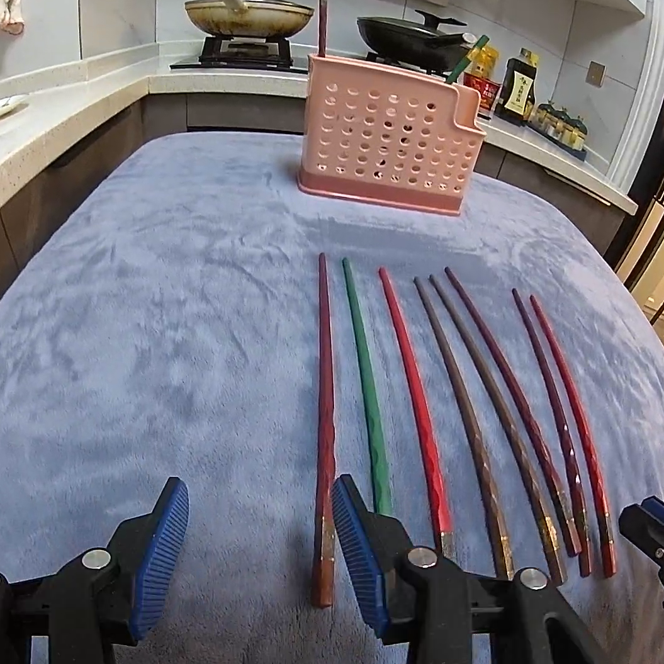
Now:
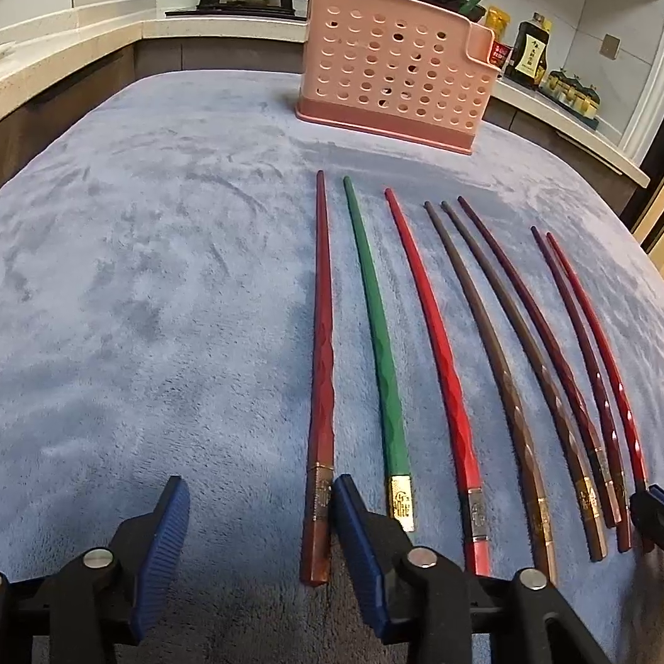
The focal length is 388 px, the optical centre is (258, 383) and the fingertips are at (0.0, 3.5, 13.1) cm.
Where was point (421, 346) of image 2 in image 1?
[406, 418]
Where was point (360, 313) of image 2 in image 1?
[356, 392]
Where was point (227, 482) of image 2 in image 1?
[255, 533]
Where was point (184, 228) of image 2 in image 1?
[207, 316]
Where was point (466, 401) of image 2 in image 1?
[442, 461]
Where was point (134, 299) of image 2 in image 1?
[171, 384]
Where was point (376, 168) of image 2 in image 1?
[372, 245]
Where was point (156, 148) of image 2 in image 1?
[174, 227]
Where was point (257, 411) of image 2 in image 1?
[276, 478]
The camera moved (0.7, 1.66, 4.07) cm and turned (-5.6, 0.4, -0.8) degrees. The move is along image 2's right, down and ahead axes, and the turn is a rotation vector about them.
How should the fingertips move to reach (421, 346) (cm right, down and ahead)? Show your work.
In image 1: (406, 418)
Lens distortion: too large to triangulate
Depth by eye: about 15.9 cm
Right of the camera: about 7.1 cm
Down from the camera: about -1.6 cm
Offset = (right, down, depth) - fingertips = (7.1, -1.6, 15.9) - (0.0, 3.5, 13.1) = (7.1, -5.1, 2.8) cm
Between the fingers? no
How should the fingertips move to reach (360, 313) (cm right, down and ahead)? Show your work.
In image 1: (356, 392)
Lens distortion: too large to triangulate
Depth by eye: about 16.6 cm
Right of the camera: about 4.5 cm
Down from the camera: about -3.1 cm
Offset = (right, down, depth) - fingertips = (4.5, -3.1, 16.6) - (0.0, 3.5, 13.1) = (4.5, -6.6, 3.5) cm
Between the fingers? no
